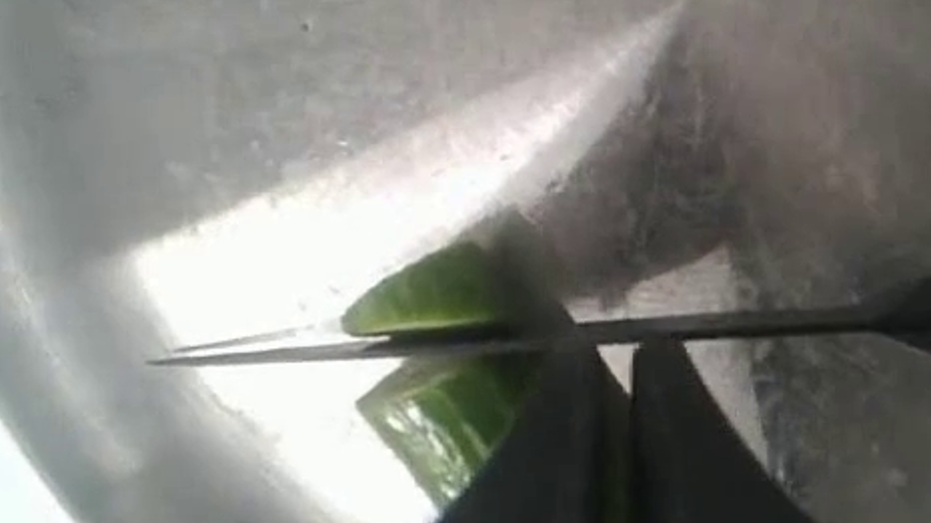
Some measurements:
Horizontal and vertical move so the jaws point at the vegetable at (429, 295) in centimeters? left: 3 centimetres; up: 0 centimetres
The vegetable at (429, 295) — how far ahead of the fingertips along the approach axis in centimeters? 2 centimetres
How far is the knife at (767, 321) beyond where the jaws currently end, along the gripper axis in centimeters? 4 centimetres
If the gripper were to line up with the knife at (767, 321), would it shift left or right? right
